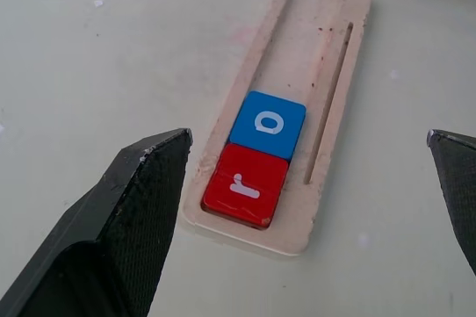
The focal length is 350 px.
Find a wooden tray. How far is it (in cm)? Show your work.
Pixel: (301, 57)
Opposite edges: (229, 97), (338, 125)
Size in the image = sqrt((338 - 229)**2 + (125 - 97)**2) = 113 px
Physical size ~ 6.0 cm
Depth = focal length * physical size / size in the image = 350 * 6.0 / 113 = 18.6 cm
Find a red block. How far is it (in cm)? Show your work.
Pixel: (242, 190)
Opposite edges: (233, 219), (256, 151)
Size in the image = sqrt((256 - 233)**2 + (219 - 151)**2) = 72 px
Physical size ~ 3.3 cm
Depth = focal length * physical size / size in the image = 350 * 3.3 / 72 = 16.0 cm
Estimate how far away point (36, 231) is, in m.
0.15
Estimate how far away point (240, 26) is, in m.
0.22
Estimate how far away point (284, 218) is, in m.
0.16
